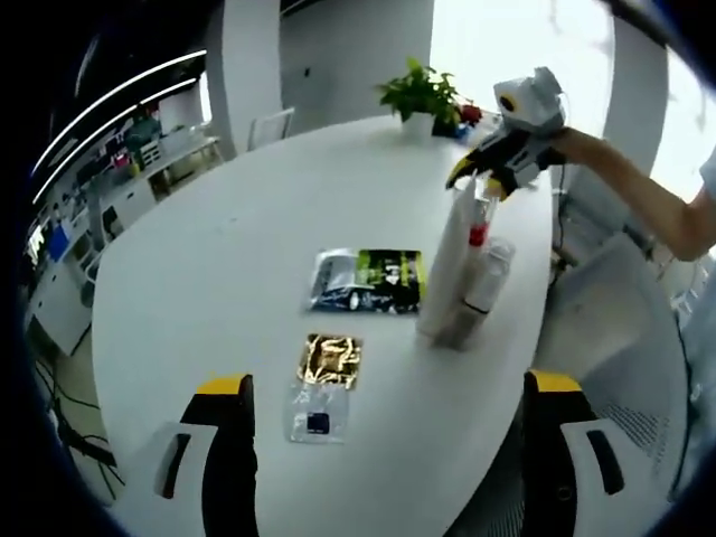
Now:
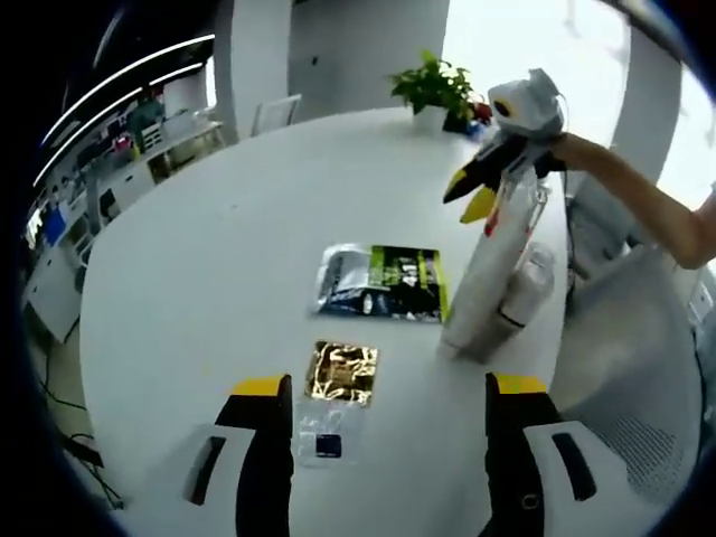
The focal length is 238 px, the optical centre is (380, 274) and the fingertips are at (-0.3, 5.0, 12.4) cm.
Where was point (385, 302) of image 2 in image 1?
[369, 299]
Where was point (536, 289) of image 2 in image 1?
[493, 278]
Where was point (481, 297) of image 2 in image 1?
[445, 288]
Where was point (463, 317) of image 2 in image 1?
[430, 306]
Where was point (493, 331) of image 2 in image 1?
[459, 319]
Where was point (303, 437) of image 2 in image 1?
[296, 417]
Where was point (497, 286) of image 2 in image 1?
[459, 278]
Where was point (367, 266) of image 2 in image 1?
[354, 268]
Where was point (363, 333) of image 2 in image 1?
[349, 326]
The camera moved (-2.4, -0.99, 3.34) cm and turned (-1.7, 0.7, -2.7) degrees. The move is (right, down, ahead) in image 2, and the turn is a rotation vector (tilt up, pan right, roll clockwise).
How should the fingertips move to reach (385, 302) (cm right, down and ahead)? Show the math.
Match in image 1: (369, 299)
Lens distortion: small
With the camera's turn undone = (369, 299) rotated by (1.7, -0.7, 2.7) degrees = (365, 291)
Parallax in x = 365 - 385 = -20 px
Pixels from centre = 365 - 380 = -15 px
Depth = (focal length * move right - pixels from centre * move ahead) / parallax = (238 * (-2.4) - (-15) * 3.34) / (-20) = (-571.2 - (-50.1)) / (-20) = -521.1 / (-20) = 26.1 cm
Right of the camera ~ 0.4 cm
Down from the camera ~ 3.1 cm
Offset = (right, down, depth) - fingertips = (0.4, 3.1, 26.1) - (-0.3, 5.0, 12.4) = (0.7, -1.9, 13.7) cm
Between the fingers? no
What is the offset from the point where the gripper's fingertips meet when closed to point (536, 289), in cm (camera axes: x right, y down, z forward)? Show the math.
Match in image 1: (493, 278)
Lens distortion: too large to triangulate
Depth ~ 13.9 cm
Right of the camera ~ 10.8 cm
Down from the camera ~ 1.0 cm
Offset = (right, down, depth) - fingertips = (10.8, 1.0, 13.9) - (-0.3, 5.0, 12.4) = (11.1, -4.0, 1.5) cm
Between the fingers? no
